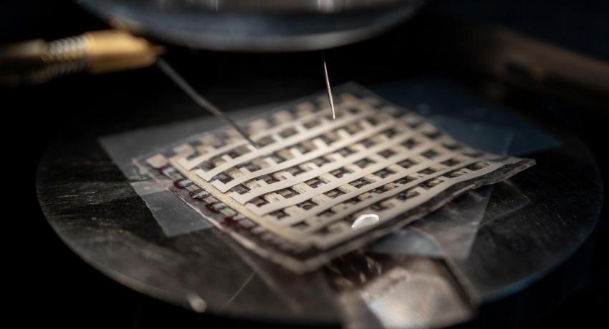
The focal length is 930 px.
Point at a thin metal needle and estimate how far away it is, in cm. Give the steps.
Position in the image: (199, 98)
Edge pixels: (156, 61), (258, 147)
Size in the image = √((258 - 156)² + (147 - 61)²) = 133 px
Real size ≈ 2.4 cm
Distance from the camera = focal length · real size / size in the image = 930 · 2.4 / 133 = 16.8 cm
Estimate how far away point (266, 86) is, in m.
0.19
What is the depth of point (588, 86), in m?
0.18
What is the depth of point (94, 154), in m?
0.16
